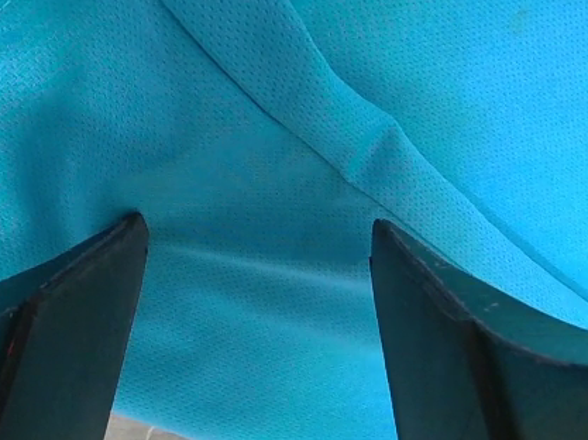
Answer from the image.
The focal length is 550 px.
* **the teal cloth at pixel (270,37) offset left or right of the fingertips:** 4 mm to the right.
